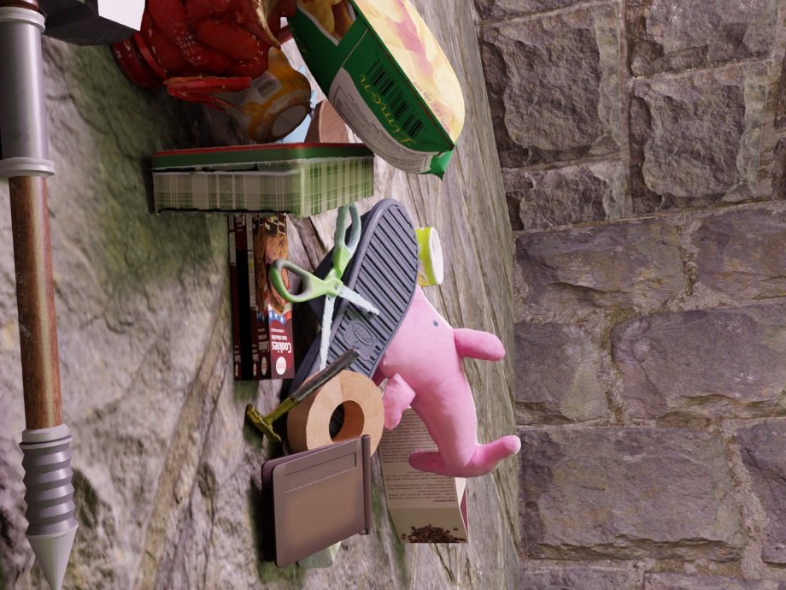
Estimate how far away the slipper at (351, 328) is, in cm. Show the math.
Edge pixels: (380, 200), (293, 390)
Actual span across the view ~ 21.1 cm
Span in the image = sqrt((380 - 293)**2 + (390 - 200)**2) = 209 px
Focal length ~ 780 px
Depth = focal length * actual span / span in the image = 780 * 21.1 / 209 = 78.7 cm
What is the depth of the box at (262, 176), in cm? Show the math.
Edge pixels: (152, 180), (374, 180)
Actual span across the view ~ 17.0 cm
Span in the image = 374 - 152 = 222 px
Depth = focal length * actual span / span in the image = 780 * 17.0 / 222 = 59.7 cm
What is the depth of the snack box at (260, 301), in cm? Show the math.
Edge pixels: (256, 214), (265, 379)
Actual span across the view ~ 13.8 cm
Span in the image = sqrt((265 - 256)**2 + (379 - 214)**2) = 165 px
Depth = focal length * actual span / span in the image = 780 * 13.8 / 165 = 65.2 cm
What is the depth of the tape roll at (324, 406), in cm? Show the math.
Edge pixels: (287, 414), (384, 414)
Actual span across the view ~ 8.8 cm
Span in the image = 384 - 287 = 97 px
Depth = focal length * actual span / span in the image = 780 * 8.8 / 97 = 70.8 cm
